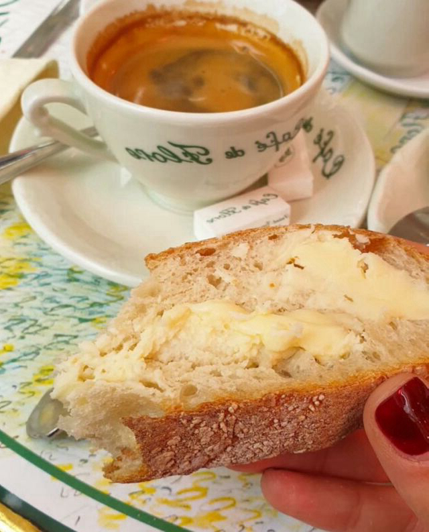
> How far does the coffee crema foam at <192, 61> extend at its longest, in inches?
~4in
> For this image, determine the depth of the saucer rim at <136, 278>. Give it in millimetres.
~301mm
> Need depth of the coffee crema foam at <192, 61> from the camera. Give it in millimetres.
~355mm
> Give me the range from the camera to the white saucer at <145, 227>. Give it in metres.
~0.33m
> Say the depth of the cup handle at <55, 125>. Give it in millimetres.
~327mm
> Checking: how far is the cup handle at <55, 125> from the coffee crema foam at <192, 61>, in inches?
~3in
